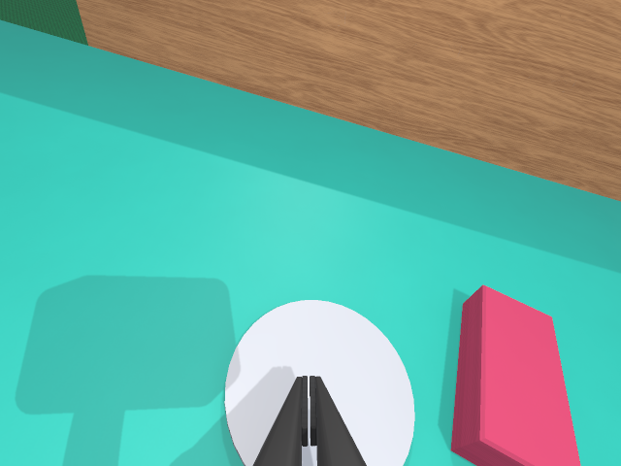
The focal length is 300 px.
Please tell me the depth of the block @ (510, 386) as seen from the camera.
14 centimetres
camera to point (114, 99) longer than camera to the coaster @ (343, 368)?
yep
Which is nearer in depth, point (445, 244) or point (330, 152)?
point (445, 244)
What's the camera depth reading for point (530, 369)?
15 centimetres
